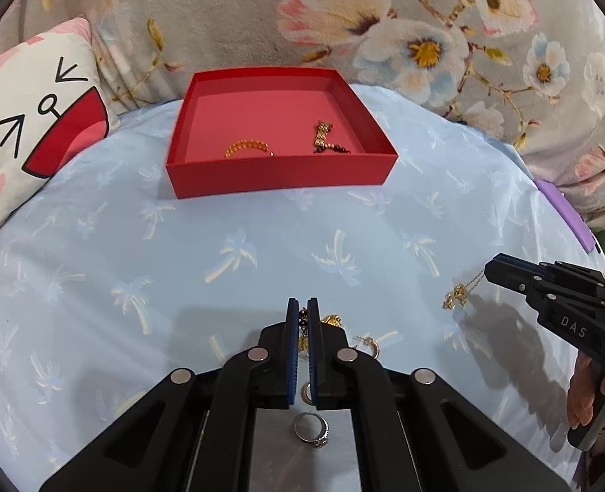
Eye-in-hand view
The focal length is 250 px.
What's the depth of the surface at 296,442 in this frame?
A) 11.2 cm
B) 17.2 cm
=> A
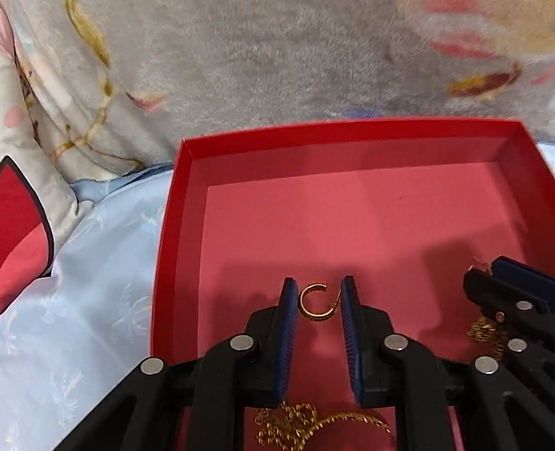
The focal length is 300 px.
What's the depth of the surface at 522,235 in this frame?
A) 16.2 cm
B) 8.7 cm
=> A
